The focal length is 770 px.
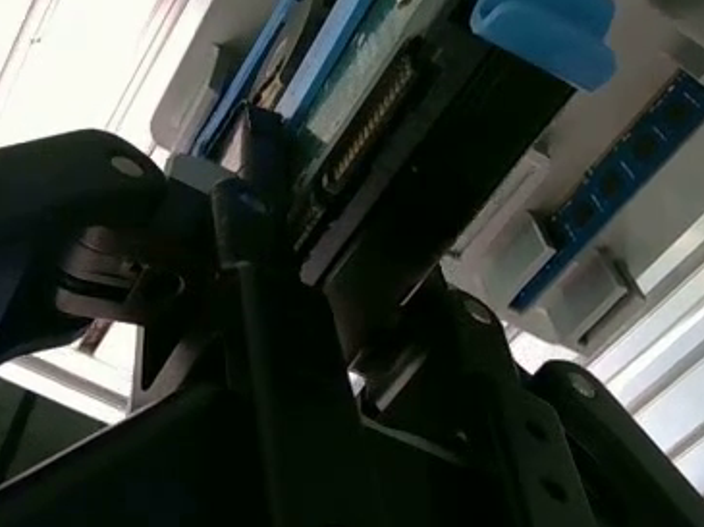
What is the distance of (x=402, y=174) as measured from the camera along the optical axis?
0.346 feet

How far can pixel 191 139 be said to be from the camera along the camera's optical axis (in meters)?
0.274

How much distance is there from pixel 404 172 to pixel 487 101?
1.4cm

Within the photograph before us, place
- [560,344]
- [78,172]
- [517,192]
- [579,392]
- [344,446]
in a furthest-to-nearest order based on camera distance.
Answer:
[560,344] → [517,192] → [579,392] → [78,172] → [344,446]

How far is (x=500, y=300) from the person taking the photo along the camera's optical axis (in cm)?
31.2

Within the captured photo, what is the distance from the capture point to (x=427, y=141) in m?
0.102

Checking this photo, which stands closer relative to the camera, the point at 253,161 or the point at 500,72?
the point at 500,72

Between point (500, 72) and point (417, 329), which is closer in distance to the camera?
point (500, 72)

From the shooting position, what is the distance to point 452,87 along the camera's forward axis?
9.9 centimetres

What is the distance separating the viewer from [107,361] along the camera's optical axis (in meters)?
0.358

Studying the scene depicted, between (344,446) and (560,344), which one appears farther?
(560,344)

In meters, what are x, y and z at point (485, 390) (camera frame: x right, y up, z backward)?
(0.017, -0.017, -0.103)

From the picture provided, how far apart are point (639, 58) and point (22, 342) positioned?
24.9cm

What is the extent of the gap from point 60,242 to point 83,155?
0.55 inches

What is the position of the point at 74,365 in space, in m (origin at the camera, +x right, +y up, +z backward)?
(-0.133, -0.049, -0.358)

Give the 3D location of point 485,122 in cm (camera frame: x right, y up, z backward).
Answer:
(1.7, 1.8, -10.1)

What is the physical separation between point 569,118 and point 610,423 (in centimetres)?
19.6

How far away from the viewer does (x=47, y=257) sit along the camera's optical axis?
95mm

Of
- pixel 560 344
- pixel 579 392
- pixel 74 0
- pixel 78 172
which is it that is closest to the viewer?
pixel 78 172

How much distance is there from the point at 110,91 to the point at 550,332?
21.2 cm

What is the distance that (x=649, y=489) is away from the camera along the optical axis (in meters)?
0.109

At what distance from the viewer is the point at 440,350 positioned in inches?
4.68

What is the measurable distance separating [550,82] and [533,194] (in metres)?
0.216
